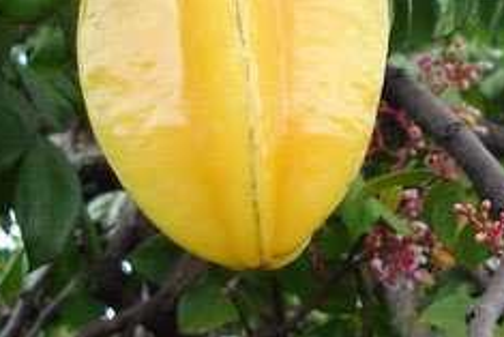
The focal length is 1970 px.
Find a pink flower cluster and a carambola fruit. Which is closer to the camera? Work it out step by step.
Pink flower cluster: pixel (402, 250), depth ≈ 80.1 cm
Carambola fruit: pixel (241, 52), depth ≈ 51.7 cm
Comparison: 51.7 < 80.1
Answer: carambola fruit
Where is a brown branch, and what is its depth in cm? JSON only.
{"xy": [487, 187], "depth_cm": 66.5}
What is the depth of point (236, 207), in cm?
51.5
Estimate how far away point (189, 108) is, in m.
0.525
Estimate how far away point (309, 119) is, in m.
0.526
